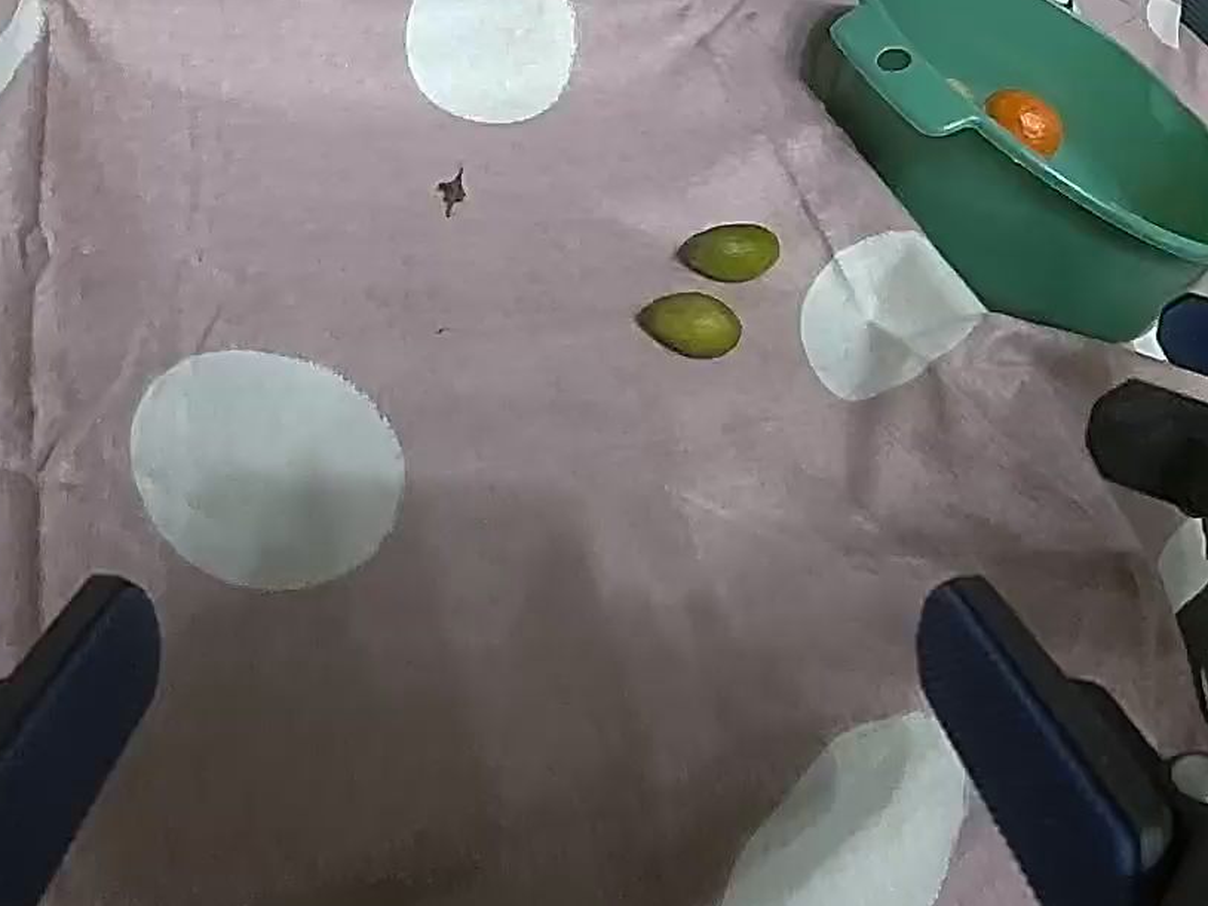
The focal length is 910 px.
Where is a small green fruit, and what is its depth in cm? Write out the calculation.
Position in the image: (732, 256)
Endpoints: (680, 253), (778, 253)
Span in the image = 778 − 680 = 98 px
Actual span ≈ 3.3 cm
Depth = focal length × actual span ÷ span in the image = 910 × 3.3 ÷ 98 = 30.6 cm
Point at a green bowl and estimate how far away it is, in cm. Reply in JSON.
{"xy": [1094, 235], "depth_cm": 26.4}
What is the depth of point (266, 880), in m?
0.138
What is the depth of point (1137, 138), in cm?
38.2
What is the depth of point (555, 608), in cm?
20.3
